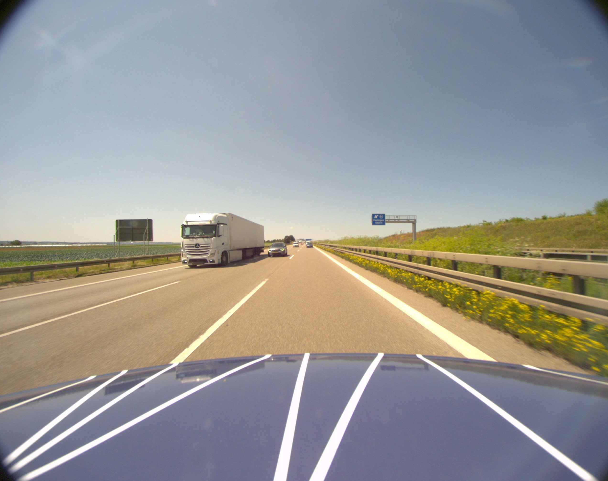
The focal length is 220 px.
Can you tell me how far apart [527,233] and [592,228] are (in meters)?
7.13

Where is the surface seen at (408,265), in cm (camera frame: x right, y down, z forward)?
(401, 95, 827)

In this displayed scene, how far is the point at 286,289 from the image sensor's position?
7.82 m

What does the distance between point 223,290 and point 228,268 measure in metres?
7.34

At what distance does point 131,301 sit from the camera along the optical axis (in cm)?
681

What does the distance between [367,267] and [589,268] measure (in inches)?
289

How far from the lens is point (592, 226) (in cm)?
2400

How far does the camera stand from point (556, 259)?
17.3 feet

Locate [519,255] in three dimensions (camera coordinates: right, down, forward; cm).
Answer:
(517, 36, 514)

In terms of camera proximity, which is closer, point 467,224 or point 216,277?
point 216,277

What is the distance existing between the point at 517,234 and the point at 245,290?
134 feet

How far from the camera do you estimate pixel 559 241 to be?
2471 centimetres

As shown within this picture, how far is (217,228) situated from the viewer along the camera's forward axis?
49.3ft

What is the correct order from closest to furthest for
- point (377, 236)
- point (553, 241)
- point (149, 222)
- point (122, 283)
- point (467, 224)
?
point (122, 283), point (377, 236), point (149, 222), point (553, 241), point (467, 224)

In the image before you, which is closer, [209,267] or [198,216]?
[198,216]

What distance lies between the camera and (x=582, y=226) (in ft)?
81.6

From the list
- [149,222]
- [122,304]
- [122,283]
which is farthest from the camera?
[149,222]

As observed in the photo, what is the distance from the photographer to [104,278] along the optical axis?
1190 cm

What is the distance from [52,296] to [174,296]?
4725 mm

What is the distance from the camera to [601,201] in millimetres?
29121

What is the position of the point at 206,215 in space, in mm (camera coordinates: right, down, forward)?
(-6870, -1757, 15459)

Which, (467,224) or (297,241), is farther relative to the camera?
(297,241)

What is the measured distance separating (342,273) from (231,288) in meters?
5.56
